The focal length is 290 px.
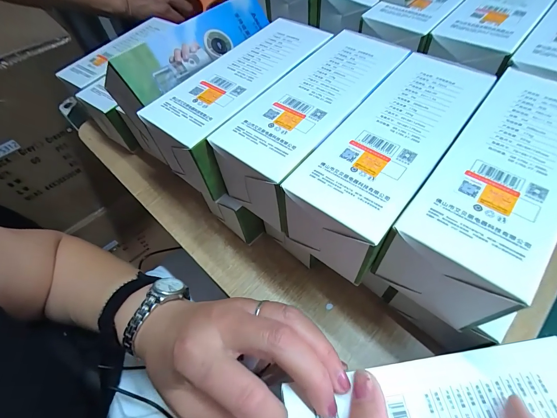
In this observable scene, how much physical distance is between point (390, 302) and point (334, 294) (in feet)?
0.167

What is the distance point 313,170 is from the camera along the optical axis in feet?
0.615

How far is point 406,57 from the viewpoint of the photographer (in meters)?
0.250

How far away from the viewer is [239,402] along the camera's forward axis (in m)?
0.156

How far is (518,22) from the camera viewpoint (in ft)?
0.862

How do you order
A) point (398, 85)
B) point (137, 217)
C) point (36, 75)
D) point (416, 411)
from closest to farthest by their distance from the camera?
1. point (416, 411)
2. point (398, 85)
3. point (36, 75)
4. point (137, 217)

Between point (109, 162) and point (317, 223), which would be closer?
point (317, 223)

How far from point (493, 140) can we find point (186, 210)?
0.990 ft

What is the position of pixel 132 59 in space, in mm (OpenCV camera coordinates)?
(-128, -131, 258)

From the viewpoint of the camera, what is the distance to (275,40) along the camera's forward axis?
277 millimetres

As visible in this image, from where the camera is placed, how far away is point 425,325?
0.838 ft

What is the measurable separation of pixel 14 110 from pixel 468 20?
735 mm

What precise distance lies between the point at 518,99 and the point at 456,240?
5.22 inches

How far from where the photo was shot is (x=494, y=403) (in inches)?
6.72

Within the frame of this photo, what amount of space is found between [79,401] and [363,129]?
0.384 m

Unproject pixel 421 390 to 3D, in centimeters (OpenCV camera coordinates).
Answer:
(8.6, 11.0, 17.7)

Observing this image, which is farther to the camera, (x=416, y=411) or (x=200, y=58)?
(x=200, y=58)

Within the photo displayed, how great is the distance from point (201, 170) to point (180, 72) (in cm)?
11.9

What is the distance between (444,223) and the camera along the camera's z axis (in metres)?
0.159

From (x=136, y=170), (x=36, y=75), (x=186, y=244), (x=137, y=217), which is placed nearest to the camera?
(x=186, y=244)

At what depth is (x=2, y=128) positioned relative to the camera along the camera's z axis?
56.2 cm

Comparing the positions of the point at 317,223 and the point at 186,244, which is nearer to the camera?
the point at 317,223

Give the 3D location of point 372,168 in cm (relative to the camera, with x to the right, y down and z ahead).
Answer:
(5.9, -2.5, 18.4)
